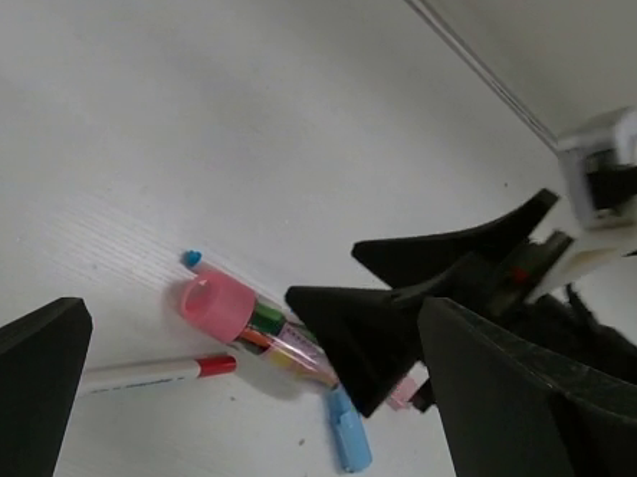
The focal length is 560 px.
Depth estimate for point 291,17, please.
[a] 1013 mm [b] 522 mm

b

Let me know the depth of point 74,187.
[a] 209 mm [b] 355 mm [c] 72 mm [d] 123 mm

b

How far into the scene is point 388,65, counting from the camera?
[a] 600 mm [b] 279 mm

a

Which has the lower depth value, point 20,151 or point 465,408?
[a] point 465,408 [b] point 20,151

a

Would you say point 81,3 is behind point 611,283, depth-wise, from the camera's view?
[a] No [b] Yes

a

